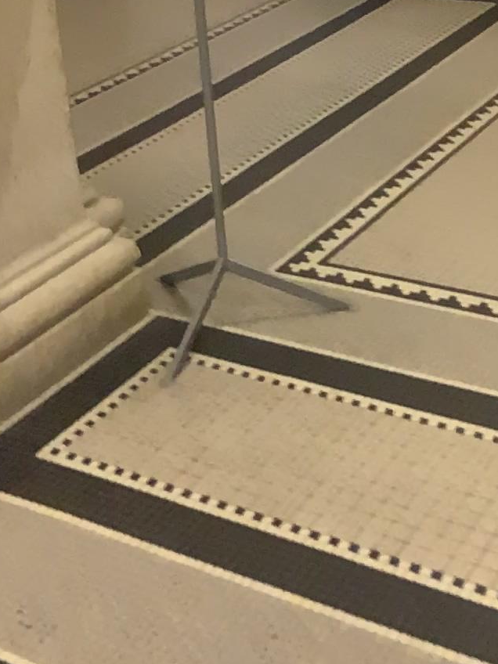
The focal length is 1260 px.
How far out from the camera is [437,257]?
3.27 metres

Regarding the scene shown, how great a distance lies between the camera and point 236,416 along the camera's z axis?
2.70 m

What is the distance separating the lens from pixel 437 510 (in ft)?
7.75

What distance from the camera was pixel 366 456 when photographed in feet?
8.31

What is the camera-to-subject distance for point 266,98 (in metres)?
4.45

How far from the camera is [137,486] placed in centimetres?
250

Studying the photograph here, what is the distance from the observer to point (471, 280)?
123 inches

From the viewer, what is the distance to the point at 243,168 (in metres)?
3.89

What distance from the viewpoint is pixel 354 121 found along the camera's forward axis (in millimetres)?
4196

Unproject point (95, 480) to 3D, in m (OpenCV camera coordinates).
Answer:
(-0.30, 0.29, 2.53)
